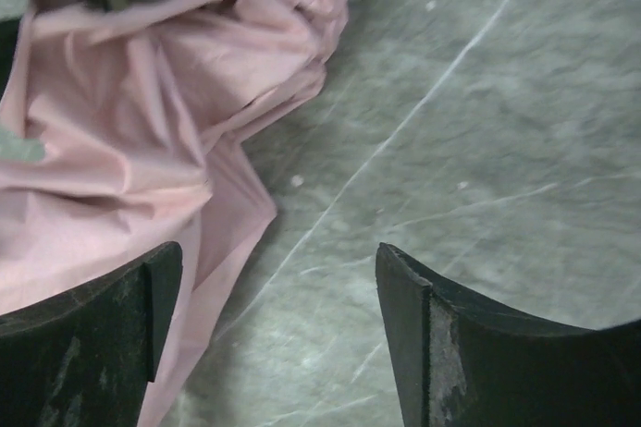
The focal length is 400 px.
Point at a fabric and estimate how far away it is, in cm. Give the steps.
Position in the image: (151, 82)
Edges: (0, 107), (273, 216)
Size in pixels = √((273 − 0)² + (216 − 107)²) = 294 px
Actual size ≈ 14.9 cm
Depth = focal length × actual size ÷ size in pixels = 400 × 14.9 ÷ 294 = 20.3 cm
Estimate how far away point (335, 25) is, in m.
0.23
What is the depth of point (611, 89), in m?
0.20
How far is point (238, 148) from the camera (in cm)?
24.9
